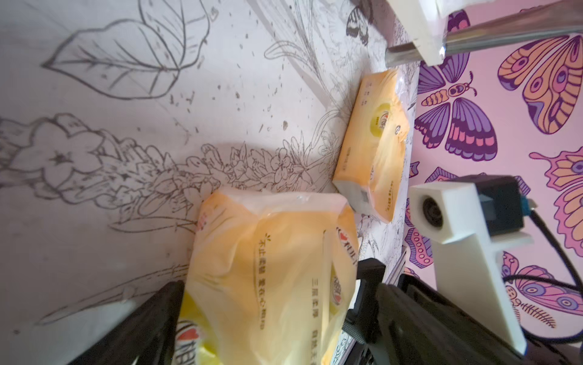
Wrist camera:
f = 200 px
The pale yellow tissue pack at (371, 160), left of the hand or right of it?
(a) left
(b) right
(b)
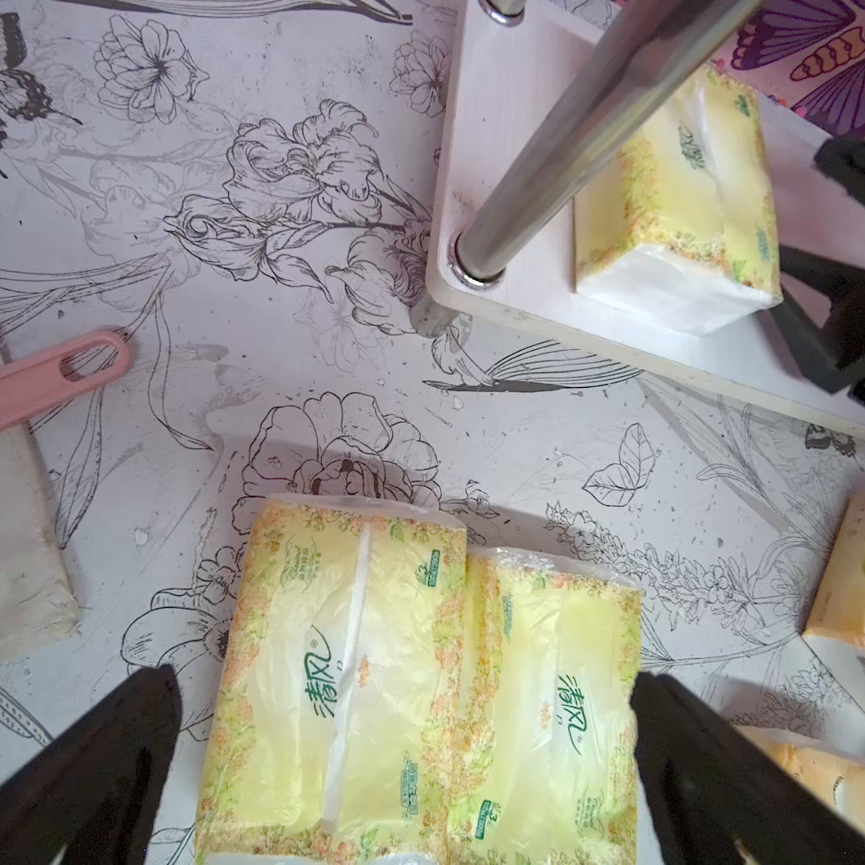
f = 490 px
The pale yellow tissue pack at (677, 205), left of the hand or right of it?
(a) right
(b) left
(a)
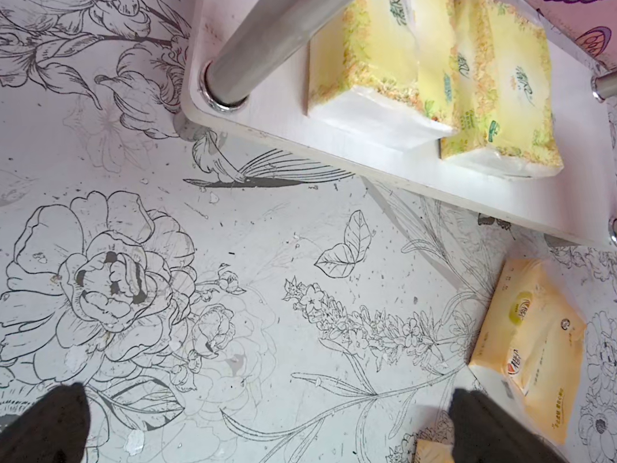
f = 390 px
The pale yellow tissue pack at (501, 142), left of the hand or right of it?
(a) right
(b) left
(a)
